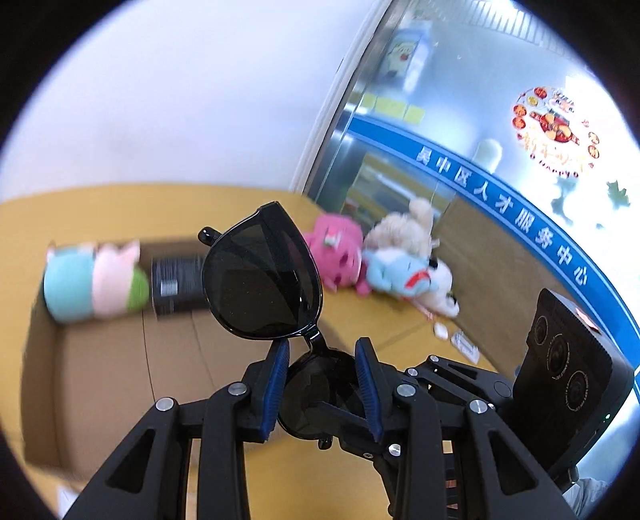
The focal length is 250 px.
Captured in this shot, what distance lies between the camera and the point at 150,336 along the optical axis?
293mm

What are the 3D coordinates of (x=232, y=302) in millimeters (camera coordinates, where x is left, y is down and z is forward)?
(40, 11, 105)

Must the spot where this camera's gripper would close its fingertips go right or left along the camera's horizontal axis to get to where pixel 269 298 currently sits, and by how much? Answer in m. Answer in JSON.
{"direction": "left", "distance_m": 0.023}

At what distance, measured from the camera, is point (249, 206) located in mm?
772

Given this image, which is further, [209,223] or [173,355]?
[209,223]

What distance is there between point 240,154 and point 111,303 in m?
0.750

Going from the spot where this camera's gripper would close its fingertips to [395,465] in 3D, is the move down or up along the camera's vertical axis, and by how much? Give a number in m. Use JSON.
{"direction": "down", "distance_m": 0.054}

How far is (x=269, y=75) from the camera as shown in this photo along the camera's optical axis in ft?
2.100

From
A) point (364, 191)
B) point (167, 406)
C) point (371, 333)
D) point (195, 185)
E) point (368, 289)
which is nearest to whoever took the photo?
point (167, 406)

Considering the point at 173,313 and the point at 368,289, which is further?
the point at 368,289

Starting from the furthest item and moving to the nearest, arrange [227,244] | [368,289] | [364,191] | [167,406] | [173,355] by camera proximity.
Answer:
[364,191] > [368,289] > [173,355] > [227,244] > [167,406]

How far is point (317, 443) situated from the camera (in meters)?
0.282

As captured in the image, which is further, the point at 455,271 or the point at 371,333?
the point at 455,271

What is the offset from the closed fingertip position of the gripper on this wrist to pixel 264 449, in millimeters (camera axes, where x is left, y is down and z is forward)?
(72, 183, 119)

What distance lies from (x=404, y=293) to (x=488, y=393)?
0.425m

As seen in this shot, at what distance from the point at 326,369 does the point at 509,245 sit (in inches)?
27.23

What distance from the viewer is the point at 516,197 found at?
500 millimetres

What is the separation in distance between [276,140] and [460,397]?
986 millimetres

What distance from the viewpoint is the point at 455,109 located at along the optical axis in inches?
22.94

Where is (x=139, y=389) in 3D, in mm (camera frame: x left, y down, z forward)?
(233, 144, 228)

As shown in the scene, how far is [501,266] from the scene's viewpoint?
571 millimetres

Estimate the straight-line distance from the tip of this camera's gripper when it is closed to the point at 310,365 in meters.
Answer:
0.018

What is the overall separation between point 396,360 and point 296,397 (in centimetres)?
41.2

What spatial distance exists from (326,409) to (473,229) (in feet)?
2.361

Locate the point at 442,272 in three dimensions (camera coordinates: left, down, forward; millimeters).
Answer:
(-323, -11, 605)

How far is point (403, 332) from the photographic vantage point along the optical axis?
21.89 inches

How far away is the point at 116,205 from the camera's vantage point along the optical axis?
0.491m
